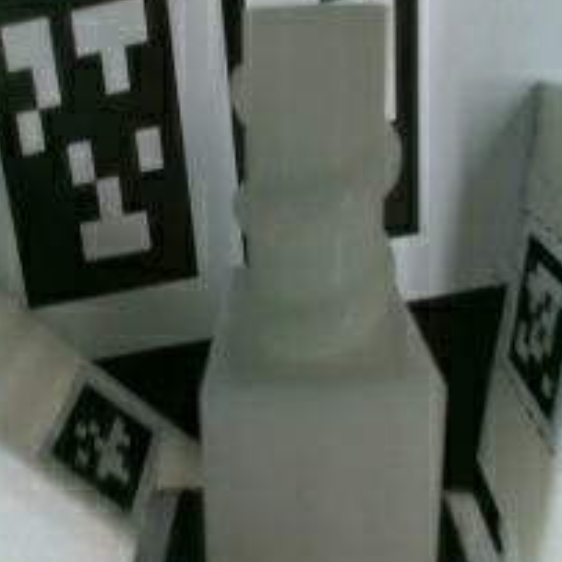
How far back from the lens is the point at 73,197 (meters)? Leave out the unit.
0.118
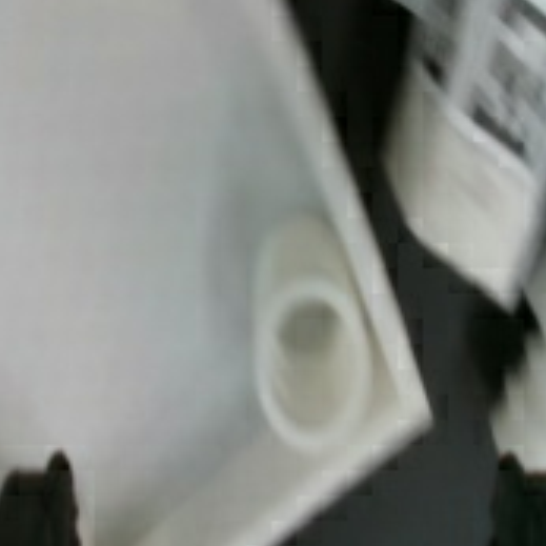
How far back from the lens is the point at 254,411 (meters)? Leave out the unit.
0.185
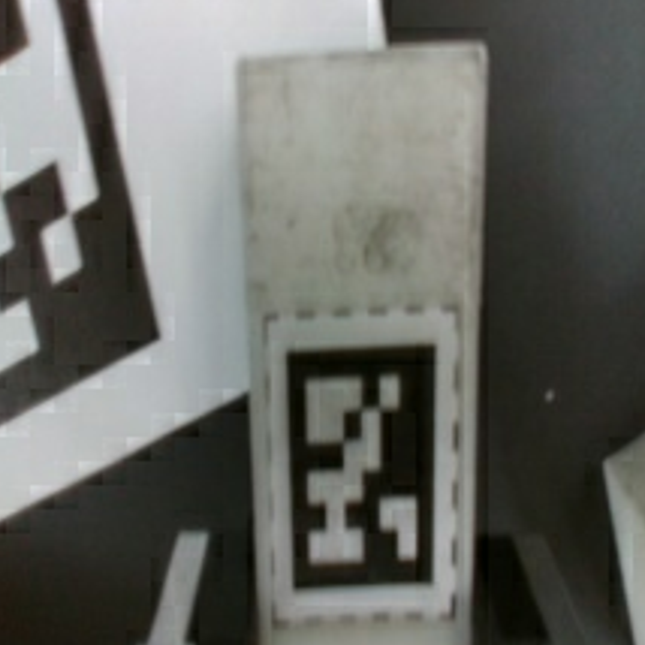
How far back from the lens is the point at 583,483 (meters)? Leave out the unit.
0.098
